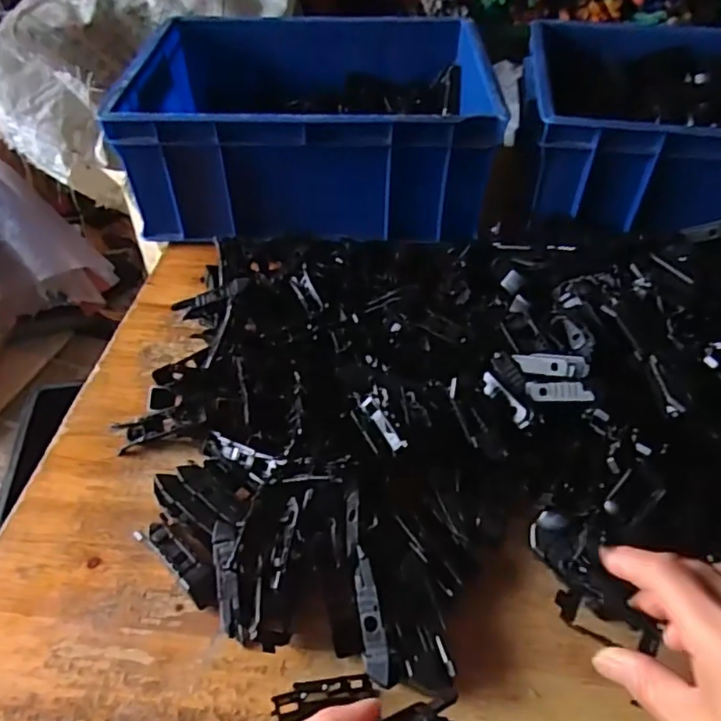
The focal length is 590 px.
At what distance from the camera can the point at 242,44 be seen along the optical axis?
2.234ft

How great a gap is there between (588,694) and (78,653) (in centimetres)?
26.5

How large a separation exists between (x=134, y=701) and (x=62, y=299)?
1135mm

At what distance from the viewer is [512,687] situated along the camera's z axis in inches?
11.88

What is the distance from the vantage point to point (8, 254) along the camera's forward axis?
4.071ft

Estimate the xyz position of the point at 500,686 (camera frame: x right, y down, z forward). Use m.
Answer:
(0.072, 0.167, 0.302)

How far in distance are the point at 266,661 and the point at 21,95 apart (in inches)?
50.56

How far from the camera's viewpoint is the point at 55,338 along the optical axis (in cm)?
135.0

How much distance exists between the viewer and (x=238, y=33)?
0.674 m

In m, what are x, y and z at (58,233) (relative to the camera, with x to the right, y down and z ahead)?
(-0.640, -0.268, 1.255)

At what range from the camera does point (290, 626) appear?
0.316m

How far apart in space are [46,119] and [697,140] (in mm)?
1208

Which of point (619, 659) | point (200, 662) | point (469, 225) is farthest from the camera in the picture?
point (469, 225)

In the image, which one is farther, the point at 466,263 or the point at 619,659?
the point at 466,263

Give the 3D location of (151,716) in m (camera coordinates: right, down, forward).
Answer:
(-0.103, 0.176, 0.288)

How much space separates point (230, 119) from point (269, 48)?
0.850ft

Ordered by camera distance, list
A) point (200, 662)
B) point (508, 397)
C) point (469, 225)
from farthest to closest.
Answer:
1. point (469, 225)
2. point (508, 397)
3. point (200, 662)

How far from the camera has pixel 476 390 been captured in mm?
391

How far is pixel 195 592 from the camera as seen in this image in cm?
32.2

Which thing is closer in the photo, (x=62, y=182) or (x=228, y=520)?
(x=228, y=520)

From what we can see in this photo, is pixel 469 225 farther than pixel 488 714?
Yes

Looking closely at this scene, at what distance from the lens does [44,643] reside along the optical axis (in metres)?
0.314

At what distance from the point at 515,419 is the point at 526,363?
0.131 feet
